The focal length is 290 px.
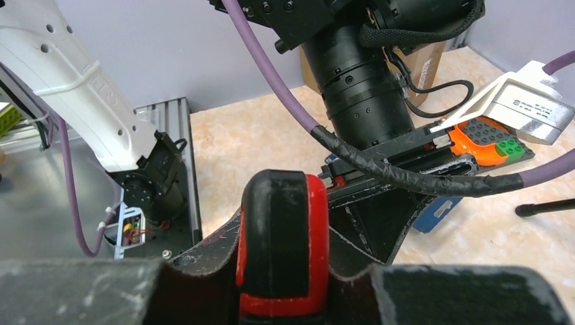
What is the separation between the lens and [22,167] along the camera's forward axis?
1.908ft

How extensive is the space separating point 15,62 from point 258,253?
0.322m

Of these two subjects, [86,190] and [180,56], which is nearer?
[86,190]

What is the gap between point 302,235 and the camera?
7.4 centimetres

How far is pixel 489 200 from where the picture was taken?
1.484 ft

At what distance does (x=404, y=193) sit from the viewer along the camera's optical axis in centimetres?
17.8

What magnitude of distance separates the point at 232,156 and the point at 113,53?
0.317 metres

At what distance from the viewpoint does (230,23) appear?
60.0 cm

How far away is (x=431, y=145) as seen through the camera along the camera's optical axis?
0.192 metres

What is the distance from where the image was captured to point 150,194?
1.257 ft

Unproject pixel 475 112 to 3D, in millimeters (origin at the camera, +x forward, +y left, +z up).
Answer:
(178, -115, 32)

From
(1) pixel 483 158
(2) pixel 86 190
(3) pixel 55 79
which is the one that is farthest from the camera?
(2) pixel 86 190

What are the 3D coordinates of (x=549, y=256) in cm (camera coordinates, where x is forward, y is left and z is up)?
(38.9, -35.2, -12.4)

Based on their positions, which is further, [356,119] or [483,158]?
[483,158]

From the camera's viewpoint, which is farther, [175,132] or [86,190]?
[175,132]

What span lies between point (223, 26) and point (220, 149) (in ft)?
0.846

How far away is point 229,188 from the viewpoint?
511mm

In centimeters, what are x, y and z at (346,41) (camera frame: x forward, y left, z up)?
(20.1, -4.1, 8.5)

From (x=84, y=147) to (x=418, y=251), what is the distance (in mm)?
659

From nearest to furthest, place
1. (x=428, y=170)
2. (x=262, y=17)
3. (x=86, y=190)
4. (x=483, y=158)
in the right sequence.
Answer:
(x=428, y=170) → (x=262, y=17) → (x=483, y=158) → (x=86, y=190)

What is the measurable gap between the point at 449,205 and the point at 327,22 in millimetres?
340

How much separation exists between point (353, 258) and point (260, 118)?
559mm

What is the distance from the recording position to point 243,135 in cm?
59.4
